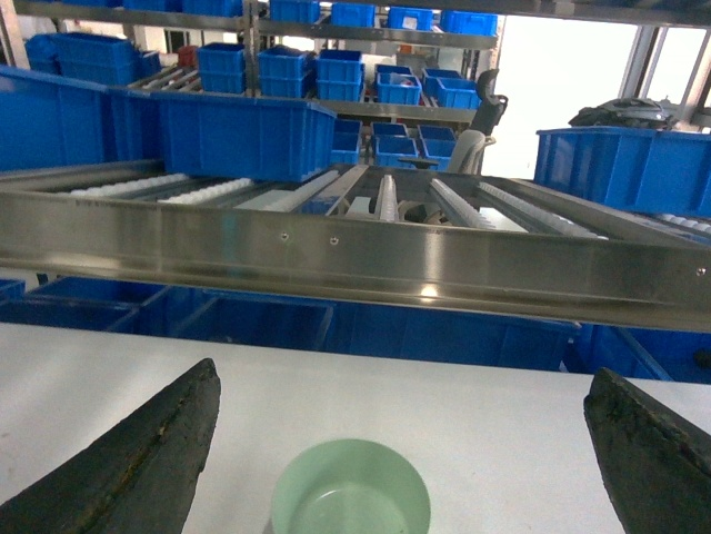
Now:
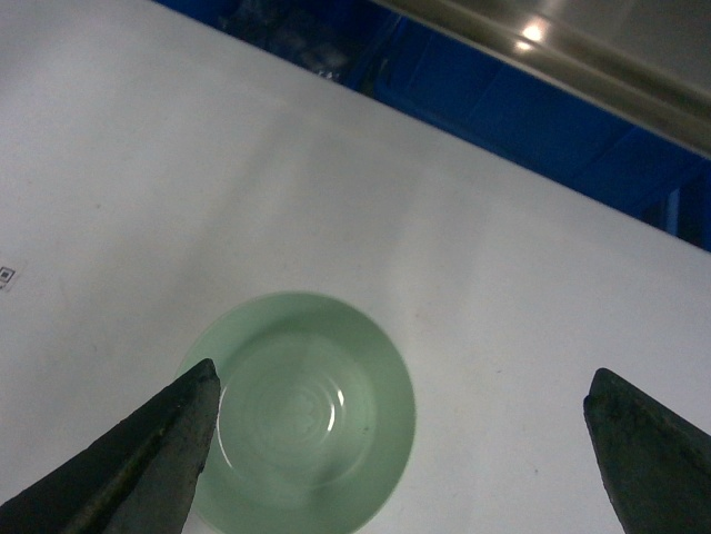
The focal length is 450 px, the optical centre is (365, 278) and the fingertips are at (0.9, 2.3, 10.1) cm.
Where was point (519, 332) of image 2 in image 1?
[474, 451]
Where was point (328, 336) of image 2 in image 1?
[355, 480]
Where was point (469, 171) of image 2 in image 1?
[405, 372]
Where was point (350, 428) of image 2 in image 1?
out of view
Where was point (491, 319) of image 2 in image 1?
[454, 448]
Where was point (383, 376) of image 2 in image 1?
[401, 491]
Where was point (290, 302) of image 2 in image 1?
[324, 453]
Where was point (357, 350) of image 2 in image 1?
[377, 484]
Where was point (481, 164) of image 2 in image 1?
[411, 367]
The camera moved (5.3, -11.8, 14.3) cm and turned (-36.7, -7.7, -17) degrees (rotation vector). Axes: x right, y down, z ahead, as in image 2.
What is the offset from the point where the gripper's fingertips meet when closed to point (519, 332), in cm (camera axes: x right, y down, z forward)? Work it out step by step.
Same point in image 1: (474, 451)
Lens distortion: small
With the camera's turn undone = (474, 451) rotated by (36.7, 7.7, 17) degrees = (522, 190)
Parallax in y = 190 - 332 = -142 px
Pixels from centre = 190 - 278 = -88 px
Depth = (focal length · move down - pixels from centre · move ahead) / parallax = (450 · (-11.8) - (-88) · 14.3) / (-142) = (-5310 - (-1258.4)) / (-142) = -4051.6 / (-142) = 28.5 cm
Right of the camera = (x - centre x) · depth / focal length = (519 - 365) · 28.5 / 450 = 9.8 cm
Down from the camera = (y - centre y) · depth / focal length = (332 - 278) · 28.5 / 450 = 3.4 cm
From the fingertips = (right, down, depth) - fingertips = (9.8, 3.4, 28.5) - (0.9, 2.3, 10.1) = (8.9, 1.1, 18.4) cm
Would closing now pinch that exact spot? no
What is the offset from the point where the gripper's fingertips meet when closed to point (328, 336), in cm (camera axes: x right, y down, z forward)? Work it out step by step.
Same point in image 1: (355, 480)
Lens distortion: small
With the camera's turn undone = (355, 480) rotated by (36.7, 7.7, 17) degrees = (403, 180)
Parallax in y = 180 - 336 = -156 px
Pixels from centre = 180 - 278 = -98 px
Depth = (focal length · move down - pixels from centre · move ahead) / parallax = (450 · (-11.8) - (-98) · 14.3) / (-156) = (-5310 - (-1401.4)) / (-156) = -3908.6 / (-156) = 25.1 cm
Right of the camera = (x - centre x) · depth / focal length = (328 - 365) · 25.1 / 450 = -2.1 cm
Down from the camera = (y - centre y) · depth / focal length = (336 - 278) · 25.1 / 450 = 3.2 cm
From the fingertips = (right, down, depth) - fingertips = (-2.1, 3.2, 25.1) - (0.9, 2.3, 10.1) = (-3.0, 0.9, 15.0) cm
Would closing now pinch that exact spot? no
